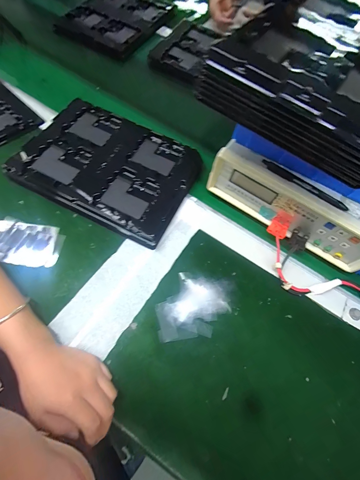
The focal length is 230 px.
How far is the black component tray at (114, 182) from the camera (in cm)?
42.8
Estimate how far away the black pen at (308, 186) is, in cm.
33.9
